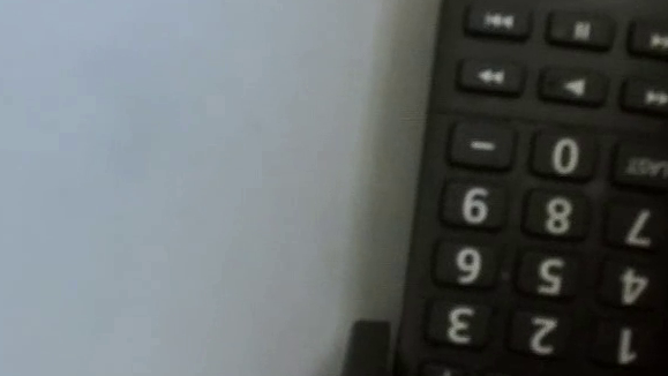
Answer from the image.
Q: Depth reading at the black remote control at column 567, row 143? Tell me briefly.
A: Looks like 140 mm.
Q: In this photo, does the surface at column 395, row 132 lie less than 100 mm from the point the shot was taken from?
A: no
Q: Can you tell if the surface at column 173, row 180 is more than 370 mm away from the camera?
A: no
